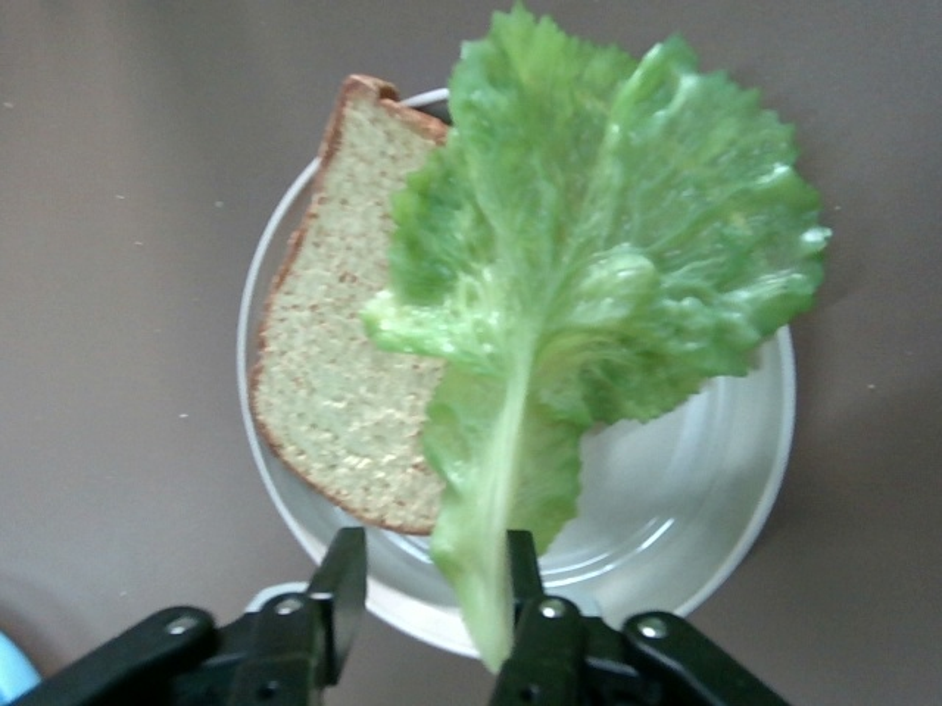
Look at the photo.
Input: Estimate the straight-line distance from the gripper tips to the lettuce leaf.
Output: About 9.5 cm.
Input: Describe the move, relative to the hand, that would put the fingertips at the bread slice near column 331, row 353.
Output: Left: 4.0 cm; up: 5.5 cm; forward: 4.7 cm.
Input: How far should the end effector advance along its axis to be level with the beige plate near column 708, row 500?
Output: About 1.7 cm.
